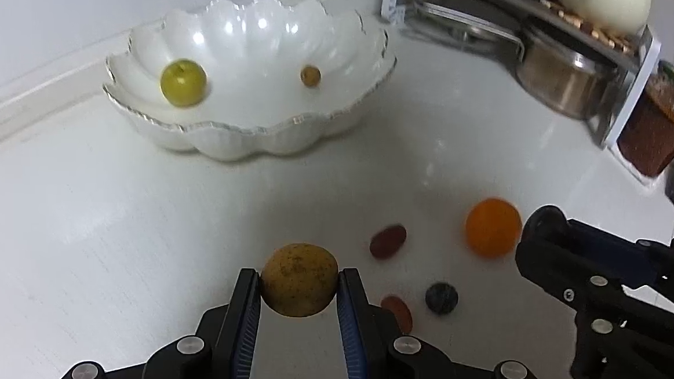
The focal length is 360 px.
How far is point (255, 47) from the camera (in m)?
0.424
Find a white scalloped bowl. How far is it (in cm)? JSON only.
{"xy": [251, 51], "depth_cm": 42.4}
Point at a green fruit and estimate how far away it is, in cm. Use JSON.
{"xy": [184, 77], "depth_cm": 32.4}
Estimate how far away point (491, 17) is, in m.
0.493
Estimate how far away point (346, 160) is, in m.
0.315
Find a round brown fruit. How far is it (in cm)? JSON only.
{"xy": [300, 274], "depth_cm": 11.2}
